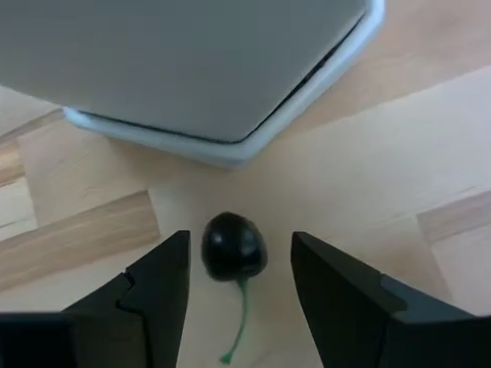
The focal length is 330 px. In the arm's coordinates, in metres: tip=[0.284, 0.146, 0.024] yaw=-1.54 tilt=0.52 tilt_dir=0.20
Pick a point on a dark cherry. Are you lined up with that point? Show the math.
Dark cherry: pixel (234, 255)
Going straight down, the gripper lands at: (242, 244)
Offset right in the image ≈ -0.002 m
Offset up in the image ≈ -0.003 m
Image right, in the arm's axes = (cos(yaw), sin(yaw)) = (cos(-1.54), sin(-1.54)) = (0.031, -1.000)
Image up, in the arm's axes = (-sin(yaw), cos(yaw)) = (1.000, 0.031)
Move = offset right × image right + offset up × image up = -0.002 × (0.031, -1.000) + (-0.003) × (1.000, 0.031) = (-0.003, 0.002) m
Target = tip + move = (0.284, 0.146) + (-0.003, 0.002) = (0.281, 0.148) m
Length of the move = √((-0.003)² + 0.002²) = 0.004 m
Lined up (within 0.02 m)? 0.004 < 0.02, so yes
